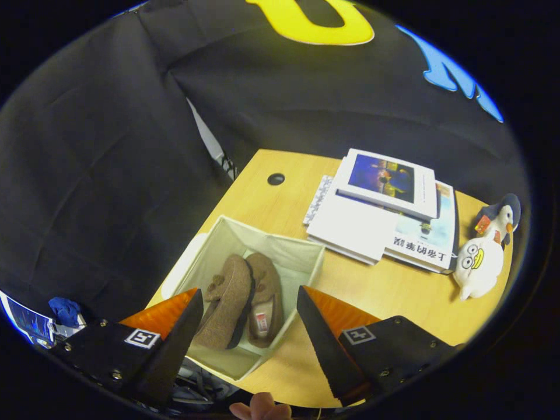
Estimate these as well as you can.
closer to camera: the wooden table at 384,291 or the spot at 171,289? -> wooden table at 384,291
Which is nearer to us in this shot, the spot at 272,271 or the spot at 294,79? -> spot at 272,271
The spot at 288,76 or the open storage box at 305,262, which one's closer? -> open storage box at 305,262
What is the depth value of the spot at 157,132? Answer in cm. -> 64.6
